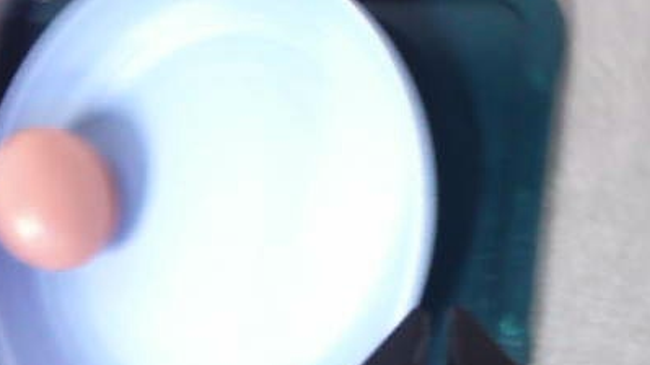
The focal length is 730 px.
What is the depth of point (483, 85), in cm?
25.7
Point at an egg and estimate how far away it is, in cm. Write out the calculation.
Pixel: (49, 186)
Endpoints: (51, 127), (51, 269)
Size in the image = 269 − 127 = 142 px
Actual size ≈ 5.4 cm
Distance = focal length × actual size ÷ size in the image = 730 × 5.4 ÷ 142 = 27.8 cm
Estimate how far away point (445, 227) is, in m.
0.257
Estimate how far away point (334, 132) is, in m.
0.269
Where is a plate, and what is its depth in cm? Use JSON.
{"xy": [248, 105], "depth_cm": 28.5}
